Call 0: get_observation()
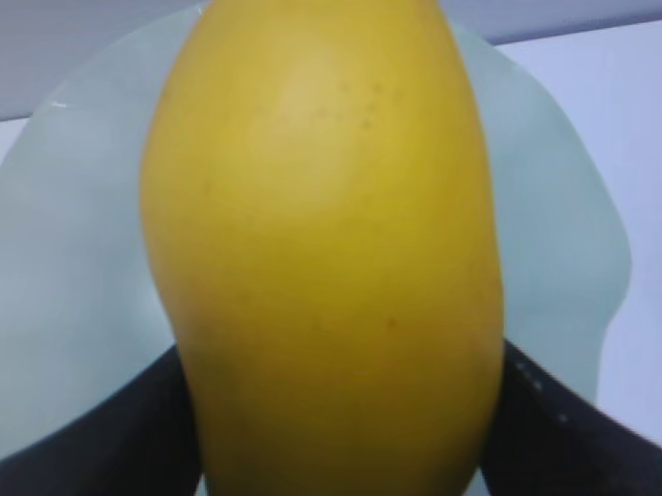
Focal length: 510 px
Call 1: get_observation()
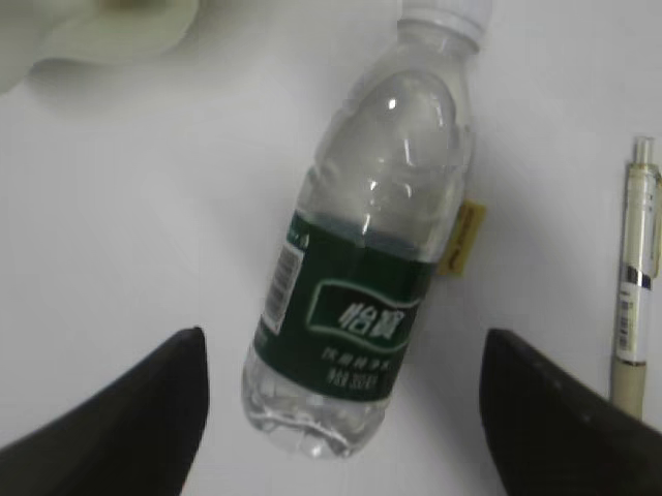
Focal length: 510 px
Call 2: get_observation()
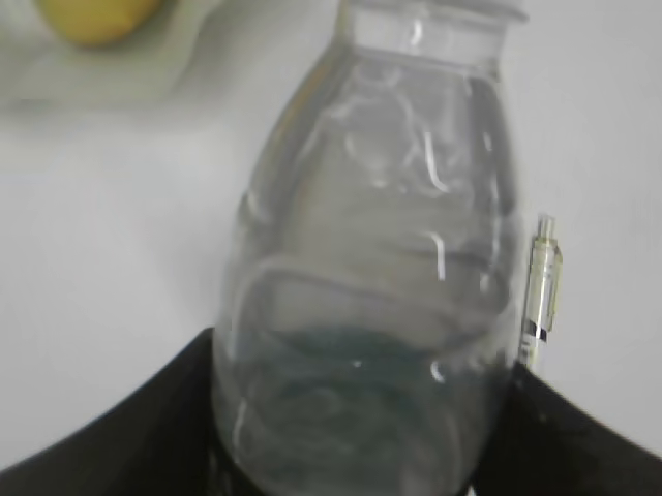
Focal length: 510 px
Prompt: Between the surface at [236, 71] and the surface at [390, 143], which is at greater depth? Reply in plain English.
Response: Of the surface at [236, 71] and the surface at [390, 143], the one with the larger depth is the surface at [390, 143].

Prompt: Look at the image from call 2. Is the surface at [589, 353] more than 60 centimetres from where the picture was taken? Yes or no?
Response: No.

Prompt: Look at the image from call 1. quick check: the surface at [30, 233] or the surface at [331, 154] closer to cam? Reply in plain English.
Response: Weighing the surface at [30, 233] against the surface at [331, 154] for camera distance, the nearer is the surface at [331, 154].

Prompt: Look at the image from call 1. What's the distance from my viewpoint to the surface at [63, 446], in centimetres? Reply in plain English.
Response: The distance between the lens and the surface at [63, 446] is 7.2 centimetres.

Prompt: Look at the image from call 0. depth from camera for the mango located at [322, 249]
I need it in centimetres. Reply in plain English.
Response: From the lens, the mango located at [322, 249] is about 7.3 centimetres away.

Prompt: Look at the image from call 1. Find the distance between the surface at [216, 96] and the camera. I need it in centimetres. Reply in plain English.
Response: The surface at [216, 96] sits 22.6 centimetres from the camera.

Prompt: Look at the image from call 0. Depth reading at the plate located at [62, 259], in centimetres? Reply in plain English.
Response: The depth at the plate located at [62, 259] is 18.2 centimetres.

